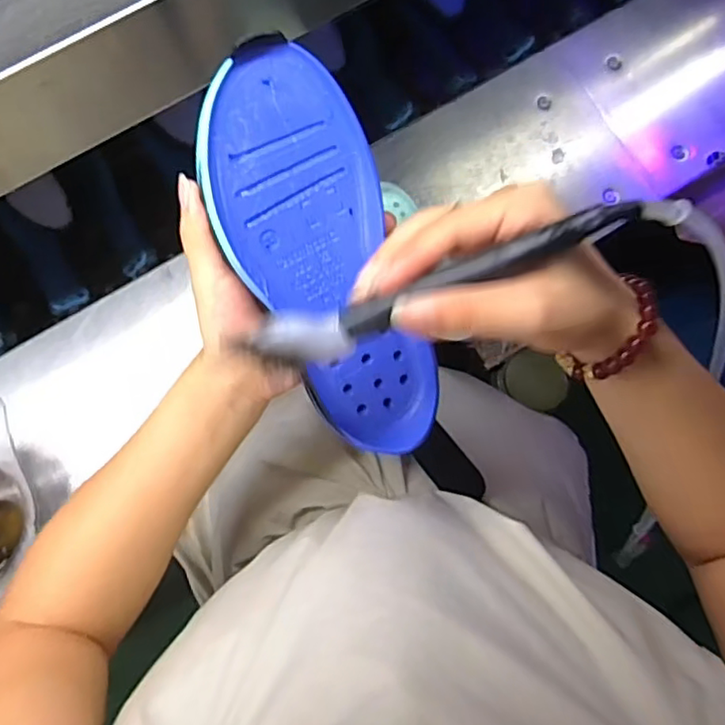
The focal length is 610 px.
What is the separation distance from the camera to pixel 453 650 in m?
0.229

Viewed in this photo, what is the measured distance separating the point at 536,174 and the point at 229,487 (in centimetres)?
48.7

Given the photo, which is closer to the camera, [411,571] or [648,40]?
[411,571]

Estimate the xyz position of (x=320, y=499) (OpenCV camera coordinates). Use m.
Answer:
(-0.031, 0.097, 0.460)

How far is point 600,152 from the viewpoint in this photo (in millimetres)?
722

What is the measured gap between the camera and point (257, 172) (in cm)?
29.7

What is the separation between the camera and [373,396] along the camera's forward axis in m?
0.355

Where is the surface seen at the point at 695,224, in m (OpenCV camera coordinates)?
(0.138, -0.058, 0.251)

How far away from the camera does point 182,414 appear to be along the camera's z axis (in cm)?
33.6

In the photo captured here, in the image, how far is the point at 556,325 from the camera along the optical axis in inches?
9.84

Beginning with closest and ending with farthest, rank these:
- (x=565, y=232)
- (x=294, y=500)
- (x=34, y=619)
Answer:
(x=565, y=232) → (x=34, y=619) → (x=294, y=500)

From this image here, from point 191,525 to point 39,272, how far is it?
37.4cm

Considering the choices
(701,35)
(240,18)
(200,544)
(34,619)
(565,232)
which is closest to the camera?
(565,232)

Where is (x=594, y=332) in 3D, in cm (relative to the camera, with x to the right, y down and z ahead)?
(9.7, -1.4, 26.0)

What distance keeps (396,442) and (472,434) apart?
0.526 feet

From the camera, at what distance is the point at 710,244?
0.261 m

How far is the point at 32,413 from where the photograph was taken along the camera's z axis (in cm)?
65.5

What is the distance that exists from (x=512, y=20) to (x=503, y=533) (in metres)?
0.706

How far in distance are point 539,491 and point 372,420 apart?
204 millimetres

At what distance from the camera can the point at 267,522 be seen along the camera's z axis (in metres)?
0.464

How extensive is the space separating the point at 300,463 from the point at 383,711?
10.92 inches

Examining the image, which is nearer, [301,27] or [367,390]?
[367,390]
